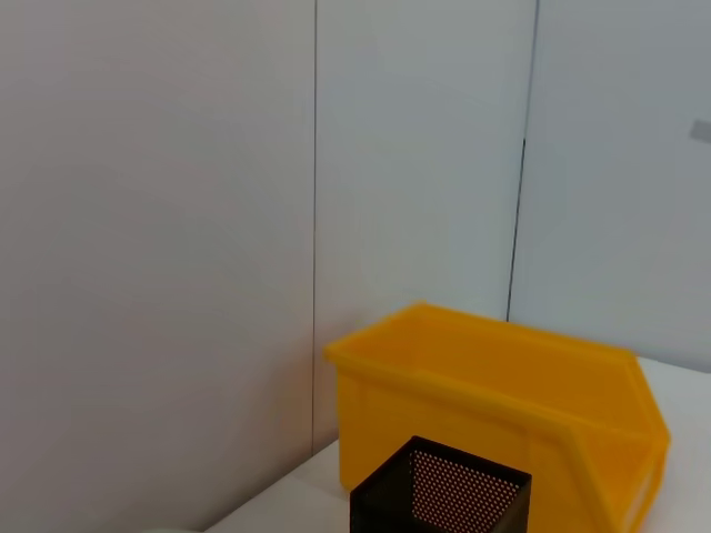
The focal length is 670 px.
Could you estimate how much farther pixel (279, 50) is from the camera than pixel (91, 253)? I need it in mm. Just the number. 92
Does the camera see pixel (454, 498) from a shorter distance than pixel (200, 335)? Yes.
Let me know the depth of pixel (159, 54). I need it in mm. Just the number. 398
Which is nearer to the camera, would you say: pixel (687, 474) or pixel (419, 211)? pixel (687, 474)
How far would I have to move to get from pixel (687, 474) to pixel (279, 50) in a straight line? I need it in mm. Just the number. 468
